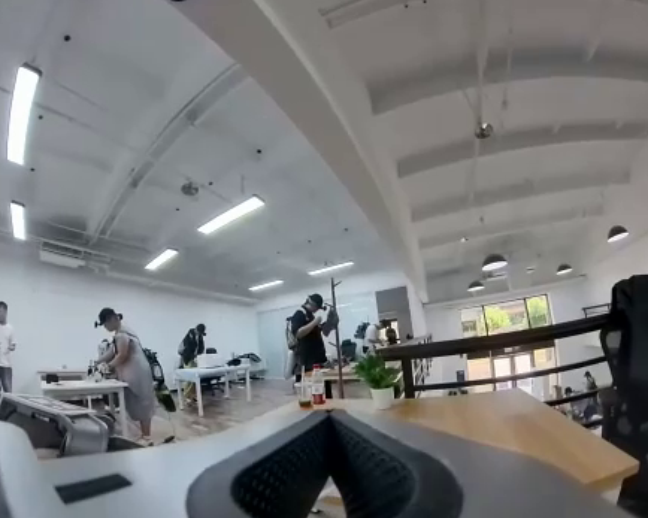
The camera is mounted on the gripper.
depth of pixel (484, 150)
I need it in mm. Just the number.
2925
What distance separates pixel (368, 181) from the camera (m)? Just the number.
1.529
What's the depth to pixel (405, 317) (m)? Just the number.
5.438
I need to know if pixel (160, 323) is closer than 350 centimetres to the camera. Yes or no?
No.
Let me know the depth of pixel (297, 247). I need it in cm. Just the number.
588.8
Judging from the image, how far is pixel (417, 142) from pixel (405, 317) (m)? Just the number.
4.065
